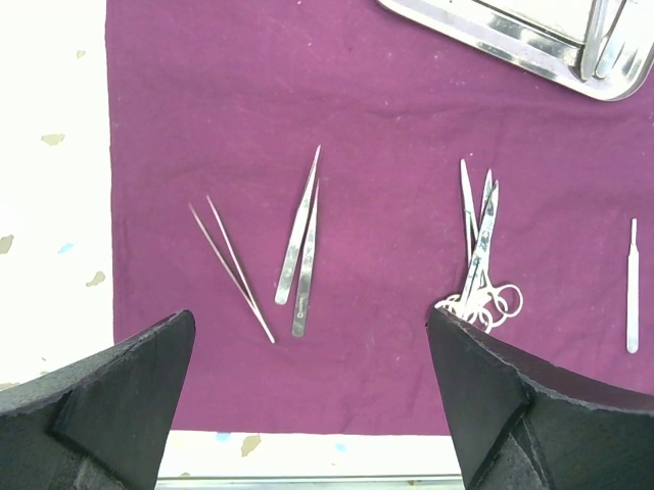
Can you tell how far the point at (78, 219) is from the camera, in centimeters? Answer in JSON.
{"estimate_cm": 31.3}
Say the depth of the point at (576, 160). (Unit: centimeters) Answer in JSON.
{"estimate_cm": 33.6}
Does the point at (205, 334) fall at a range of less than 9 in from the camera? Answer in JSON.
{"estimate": false}
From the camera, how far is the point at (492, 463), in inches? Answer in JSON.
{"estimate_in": 3.7}
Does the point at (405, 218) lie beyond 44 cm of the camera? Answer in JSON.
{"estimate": false}
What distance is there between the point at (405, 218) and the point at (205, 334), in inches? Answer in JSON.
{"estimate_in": 7.6}
